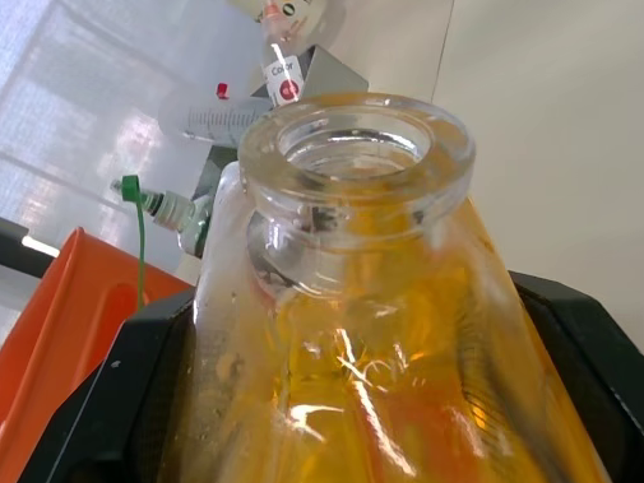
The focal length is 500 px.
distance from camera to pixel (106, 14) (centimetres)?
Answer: approximately 77.2 centimetres
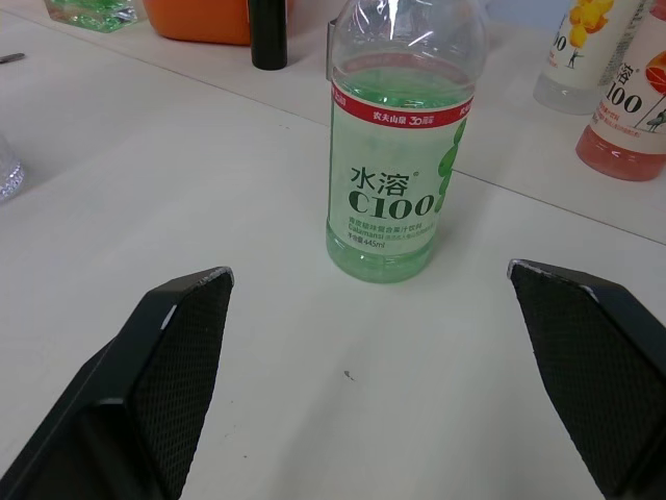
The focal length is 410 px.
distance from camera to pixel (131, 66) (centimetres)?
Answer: approximately 41.7 centimetres
